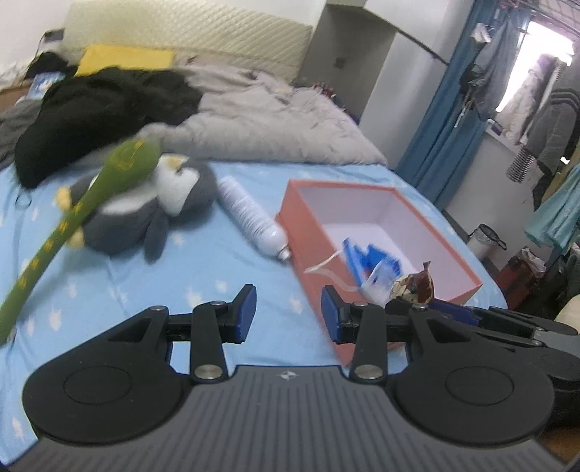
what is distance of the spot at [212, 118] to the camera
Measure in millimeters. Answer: 704mm
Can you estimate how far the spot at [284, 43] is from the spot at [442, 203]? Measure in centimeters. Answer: 191.6cm
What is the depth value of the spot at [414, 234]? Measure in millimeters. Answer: 597mm
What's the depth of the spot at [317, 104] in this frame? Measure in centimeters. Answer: 123.8cm
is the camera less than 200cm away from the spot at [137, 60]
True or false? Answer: true
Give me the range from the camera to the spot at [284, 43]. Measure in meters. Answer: 1.669m
